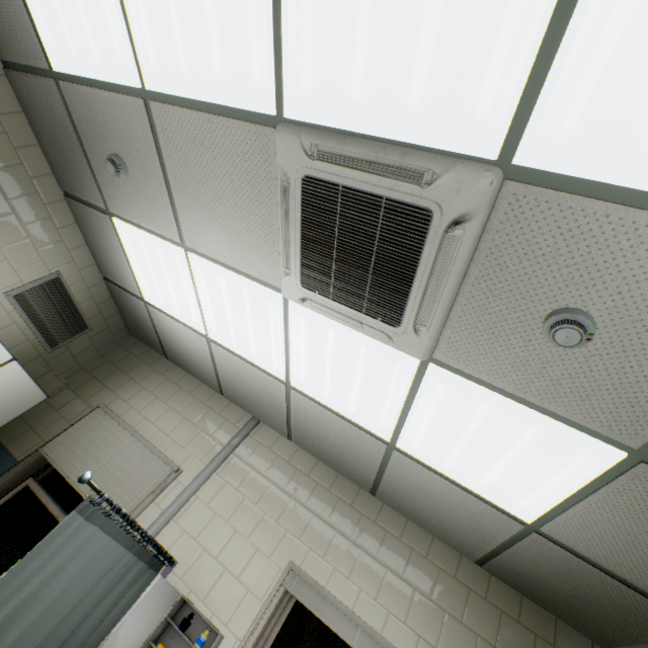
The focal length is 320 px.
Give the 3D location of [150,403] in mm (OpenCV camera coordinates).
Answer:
(-2030, 929, 3787)

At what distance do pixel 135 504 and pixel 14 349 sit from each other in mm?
2142

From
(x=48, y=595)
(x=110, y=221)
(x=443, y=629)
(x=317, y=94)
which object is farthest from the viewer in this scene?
(x=110, y=221)

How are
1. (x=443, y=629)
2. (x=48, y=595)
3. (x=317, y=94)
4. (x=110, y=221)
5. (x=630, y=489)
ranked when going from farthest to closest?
(x=110, y=221) → (x=443, y=629) → (x=630, y=489) → (x=48, y=595) → (x=317, y=94)

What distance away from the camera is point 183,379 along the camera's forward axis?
4066mm

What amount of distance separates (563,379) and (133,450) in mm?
3694

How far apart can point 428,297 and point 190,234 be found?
182 cm

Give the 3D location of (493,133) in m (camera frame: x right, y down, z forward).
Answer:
(0.58, -0.65, 1.11)

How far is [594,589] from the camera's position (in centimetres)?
212

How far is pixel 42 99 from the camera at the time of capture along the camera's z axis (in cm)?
252

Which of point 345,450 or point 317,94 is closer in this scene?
point 317,94

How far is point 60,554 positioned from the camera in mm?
1399

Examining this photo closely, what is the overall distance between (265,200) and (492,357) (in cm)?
147

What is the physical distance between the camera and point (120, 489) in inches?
119

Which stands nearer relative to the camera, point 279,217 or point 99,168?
point 279,217

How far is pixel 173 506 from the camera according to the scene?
9.68 ft

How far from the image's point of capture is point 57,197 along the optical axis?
3.22m

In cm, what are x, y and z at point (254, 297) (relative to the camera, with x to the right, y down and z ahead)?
(-52, -20, 241)

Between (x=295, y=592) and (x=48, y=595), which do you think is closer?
(x=48, y=595)

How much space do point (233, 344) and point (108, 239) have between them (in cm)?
169

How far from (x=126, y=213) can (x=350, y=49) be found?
238 centimetres

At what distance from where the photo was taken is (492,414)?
178 cm

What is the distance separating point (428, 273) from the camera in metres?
1.45
